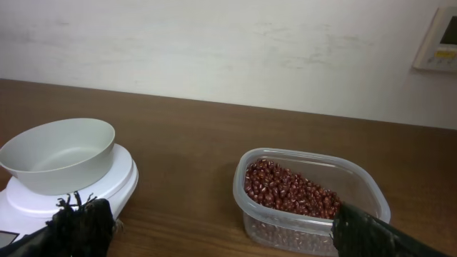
1. Which half, top or bottom, does the bowl near x=56, y=156 occupy after the frame is given a three-quarter turn anticlockwise?
top
2. Which side of the image, right or left, is nearer to the bowl near x=56, y=156?
left
